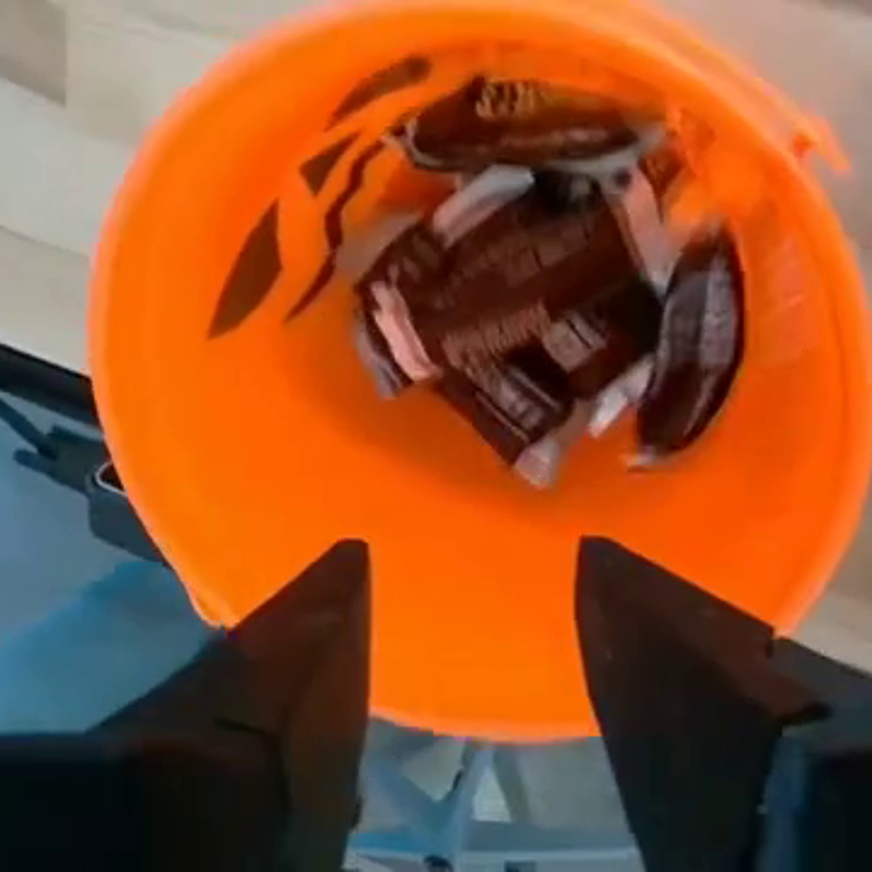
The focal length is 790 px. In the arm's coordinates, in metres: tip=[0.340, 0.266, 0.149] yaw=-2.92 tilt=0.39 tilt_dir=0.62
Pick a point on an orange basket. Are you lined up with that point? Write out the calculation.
Orange basket: at (483, 386)
Spot straight below the gripper: (617, 298)
Offset right in the picture ~ -0.033 m
Offset up in the picture ~ -0.028 m
Picture right, in the arm's axes = (cos(yaw), sin(yaw)) = (cos(-2.92), sin(-2.92)) = (-0.976, -0.220)
Picture up, in the arm's axes = (-sin(yaw), cos(yaw)) = (0.220, -0.976)
Move = offset right * picture right + offset up * picture up = -0.033 * (-0.976, -0.220) + (-0.028) * (0.220, -0.976) = (0.026, 0.035) m
New position = tip + move = (0.340, 0.266) + (0.026, 0.035) = (0.366, 0.301) m
Length of the move = sqrt(0.026**2 + 0.035**2) = 0.044 m
Lined up (within 0.02 m)? 0.044 >= 0.02, so no
